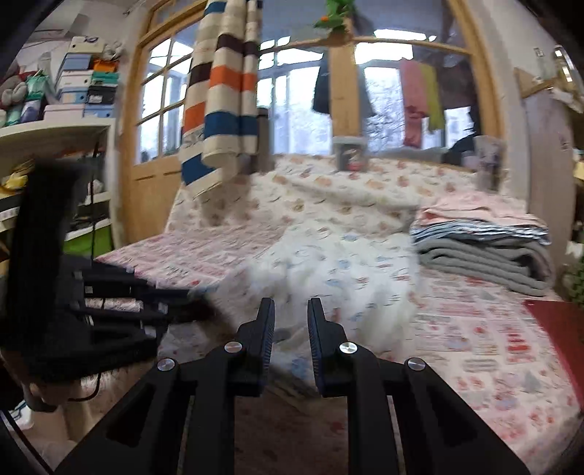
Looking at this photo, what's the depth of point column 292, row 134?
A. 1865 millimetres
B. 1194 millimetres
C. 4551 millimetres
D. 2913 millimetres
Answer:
A
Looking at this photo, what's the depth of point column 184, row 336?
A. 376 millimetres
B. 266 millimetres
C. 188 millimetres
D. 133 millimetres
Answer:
C
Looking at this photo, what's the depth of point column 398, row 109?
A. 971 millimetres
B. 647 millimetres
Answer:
A
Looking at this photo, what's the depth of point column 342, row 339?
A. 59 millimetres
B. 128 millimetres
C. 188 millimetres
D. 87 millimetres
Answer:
D
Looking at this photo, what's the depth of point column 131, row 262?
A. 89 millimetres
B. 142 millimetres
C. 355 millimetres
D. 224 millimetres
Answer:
C
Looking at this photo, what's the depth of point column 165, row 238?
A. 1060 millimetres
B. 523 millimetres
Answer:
B
